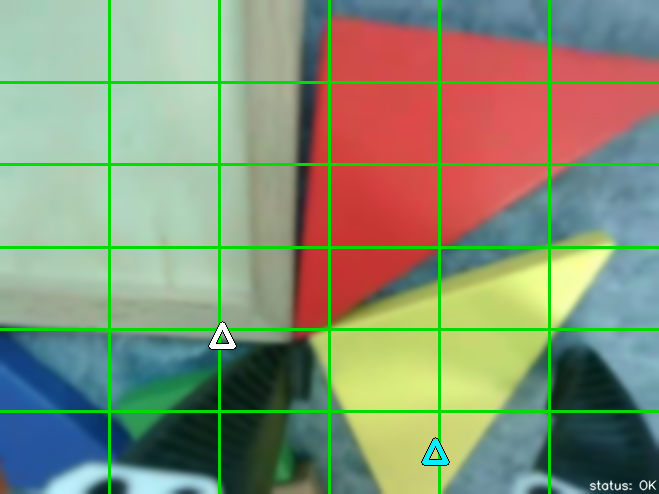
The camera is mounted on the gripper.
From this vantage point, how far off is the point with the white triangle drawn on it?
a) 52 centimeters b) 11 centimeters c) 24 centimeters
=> b
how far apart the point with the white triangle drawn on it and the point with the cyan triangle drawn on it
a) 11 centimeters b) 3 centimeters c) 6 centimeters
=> c
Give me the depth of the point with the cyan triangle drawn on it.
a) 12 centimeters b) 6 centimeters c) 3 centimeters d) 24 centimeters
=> a
